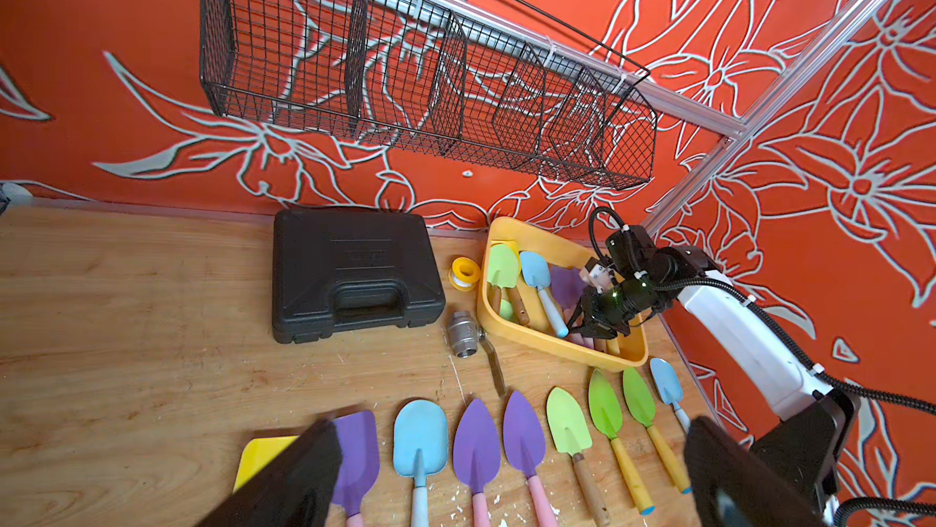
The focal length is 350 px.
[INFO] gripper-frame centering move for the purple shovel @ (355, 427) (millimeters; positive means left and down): [+195, +316]
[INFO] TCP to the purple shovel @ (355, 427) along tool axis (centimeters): 23
